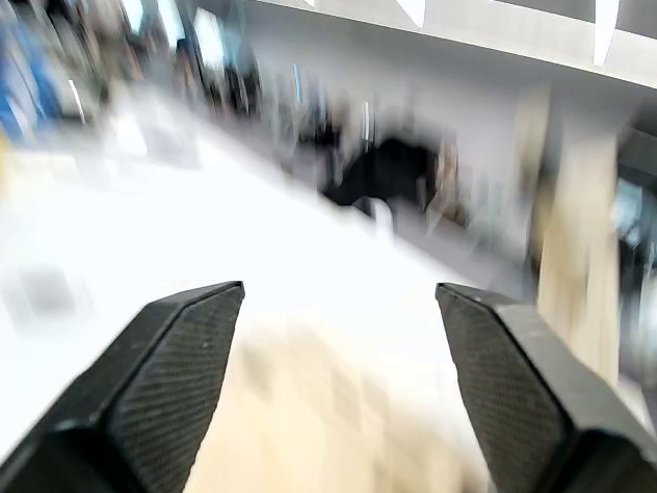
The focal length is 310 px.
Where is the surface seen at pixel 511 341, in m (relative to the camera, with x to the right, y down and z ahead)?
(0.036, 0.018, 0.059)

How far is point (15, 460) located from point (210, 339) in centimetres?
4.1

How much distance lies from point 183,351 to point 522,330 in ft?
0.230

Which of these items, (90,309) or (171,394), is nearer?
(171,394)

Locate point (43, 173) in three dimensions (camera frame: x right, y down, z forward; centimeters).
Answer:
(-42.4, -10.8, 48.5)

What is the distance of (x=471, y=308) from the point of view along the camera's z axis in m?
0.075

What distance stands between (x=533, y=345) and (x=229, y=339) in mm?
75

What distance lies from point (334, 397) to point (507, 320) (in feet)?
0.838

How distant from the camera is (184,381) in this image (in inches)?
2.56

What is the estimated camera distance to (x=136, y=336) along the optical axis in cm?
6.0

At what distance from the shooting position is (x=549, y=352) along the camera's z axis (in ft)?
0.192

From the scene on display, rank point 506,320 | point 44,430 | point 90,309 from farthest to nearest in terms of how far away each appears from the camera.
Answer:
point 90,309 > point 506,320 > point 44,430

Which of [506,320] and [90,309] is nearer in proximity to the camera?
[506,320]

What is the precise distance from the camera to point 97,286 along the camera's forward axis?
324mm

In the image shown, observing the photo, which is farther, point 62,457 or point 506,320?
point 506,320

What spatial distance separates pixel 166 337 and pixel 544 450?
0.075 m

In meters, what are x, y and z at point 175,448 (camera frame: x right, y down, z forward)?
(-0.030, 0.040, 0.060)

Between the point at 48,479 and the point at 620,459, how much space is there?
0.279 ft

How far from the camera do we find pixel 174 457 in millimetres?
60

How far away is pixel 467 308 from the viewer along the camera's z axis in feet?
0.253

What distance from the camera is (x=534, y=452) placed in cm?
5.7

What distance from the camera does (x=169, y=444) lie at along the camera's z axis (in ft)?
0.191

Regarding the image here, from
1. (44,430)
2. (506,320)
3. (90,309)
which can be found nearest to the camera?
(44,430)
